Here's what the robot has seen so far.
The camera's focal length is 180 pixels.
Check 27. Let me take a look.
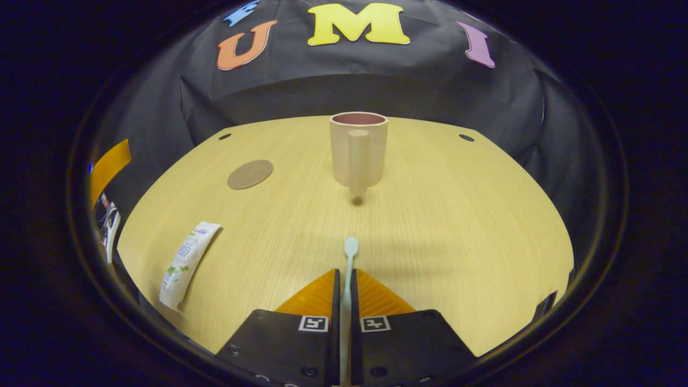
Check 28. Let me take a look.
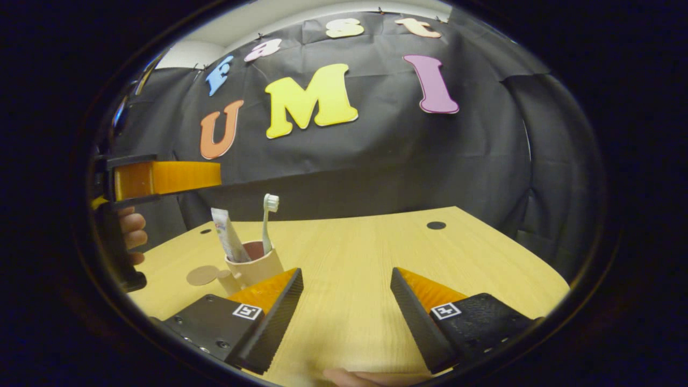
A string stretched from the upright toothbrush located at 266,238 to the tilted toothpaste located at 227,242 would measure 5.1 cm.
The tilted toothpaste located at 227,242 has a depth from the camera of 16.6 cm.
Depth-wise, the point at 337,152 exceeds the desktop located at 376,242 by 15.8 cm.
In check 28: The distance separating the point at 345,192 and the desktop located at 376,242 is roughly 24.8 cm.
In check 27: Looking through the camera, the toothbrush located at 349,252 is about 16.0 cm away.
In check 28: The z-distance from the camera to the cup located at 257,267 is 16.8 cm.
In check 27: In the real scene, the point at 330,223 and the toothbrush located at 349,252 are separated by 5.0 cm, point to point.
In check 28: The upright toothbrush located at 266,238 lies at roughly 19.0 cm from the camera.
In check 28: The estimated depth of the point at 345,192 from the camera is 56.7 cm.
